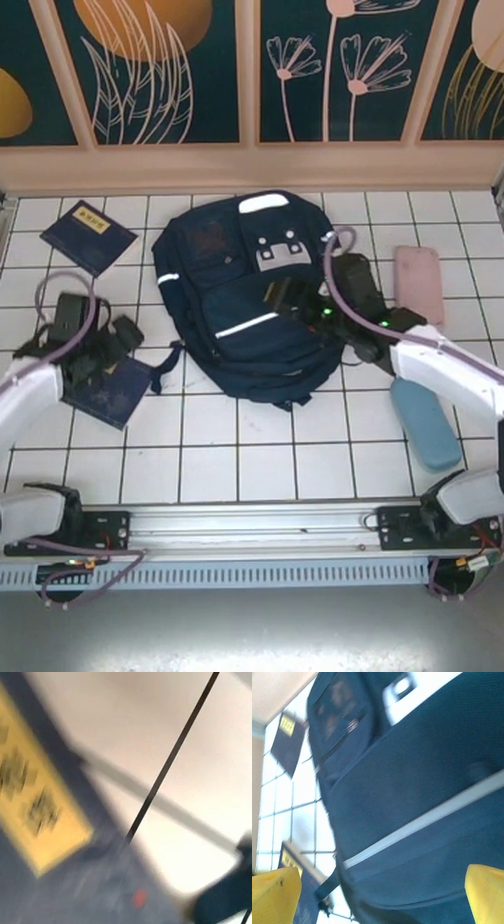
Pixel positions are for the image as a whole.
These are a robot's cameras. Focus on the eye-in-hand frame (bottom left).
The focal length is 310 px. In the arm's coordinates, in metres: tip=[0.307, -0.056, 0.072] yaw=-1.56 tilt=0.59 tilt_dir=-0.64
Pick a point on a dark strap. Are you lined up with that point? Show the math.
Dark strap: at (234, 891)
Spot straight below the gripper: (74, 840)
Error right in the image ≈ 0.100 m
Error up in the image ≈ -0.039 m
Image right, in the arm's axes = (cos(yaw), sin(yaw)) = (cos(-1.56), sin(-1.56)) = (0.011, -1.000)
Image up, in the arm's axes = (-sin(yaw), cos(yaw)) = (1.000, 0.011)
Move = error right · image right + error up · image up = 0.100 · (0.011, -1.000) + (-0.039) · (1.000, 0.011) = (-0.038, -0.100) m
Target = tip + move = (0.307, -0.056) + (-0.038, -0.100) = (0.269, -0.156) m
Length of the move = √((-0.038)² + (-0.100)²) = 0.107 m
Lined up (within 0.02 m)? 0.107 ≥ 0.02, so no
